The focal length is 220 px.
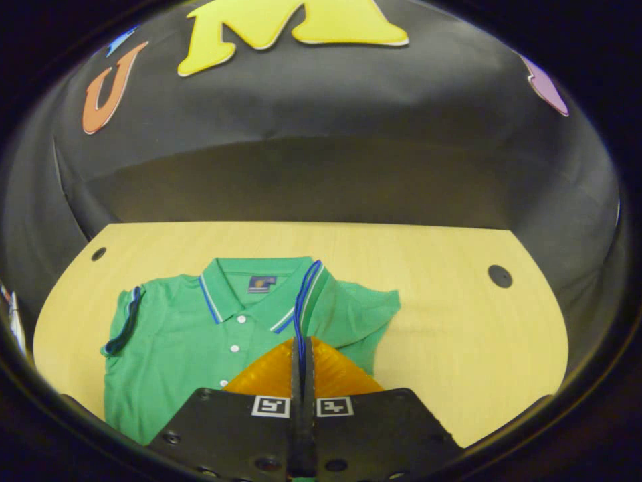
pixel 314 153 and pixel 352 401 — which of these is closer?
pixel 352 401

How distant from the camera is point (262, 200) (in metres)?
0.346

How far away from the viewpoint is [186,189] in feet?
1.067

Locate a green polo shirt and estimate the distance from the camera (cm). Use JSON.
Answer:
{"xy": [182, 335], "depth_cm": 19.1}

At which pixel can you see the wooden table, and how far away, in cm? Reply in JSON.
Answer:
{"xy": [464, 335], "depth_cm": 19.2}

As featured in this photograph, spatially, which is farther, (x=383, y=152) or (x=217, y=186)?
(x=217, y=186)

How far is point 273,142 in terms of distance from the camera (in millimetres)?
259

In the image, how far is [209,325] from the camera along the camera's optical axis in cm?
21.0

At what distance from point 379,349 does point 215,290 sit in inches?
8.50

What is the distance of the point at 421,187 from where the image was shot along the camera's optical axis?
299mm

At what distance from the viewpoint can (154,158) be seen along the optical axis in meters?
0.269

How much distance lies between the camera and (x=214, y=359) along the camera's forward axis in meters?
0.171

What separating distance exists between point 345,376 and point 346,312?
5.23 inches

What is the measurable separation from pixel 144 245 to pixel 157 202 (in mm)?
108

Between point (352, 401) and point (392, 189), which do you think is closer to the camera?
point (352, 401)

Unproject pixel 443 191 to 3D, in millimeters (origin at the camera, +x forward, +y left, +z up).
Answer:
(299, -202, 93)

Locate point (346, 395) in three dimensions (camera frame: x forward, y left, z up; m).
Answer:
(0.062, -0.012, -0.068)

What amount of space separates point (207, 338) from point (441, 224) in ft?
1.396

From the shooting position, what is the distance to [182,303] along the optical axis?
0.747 feet
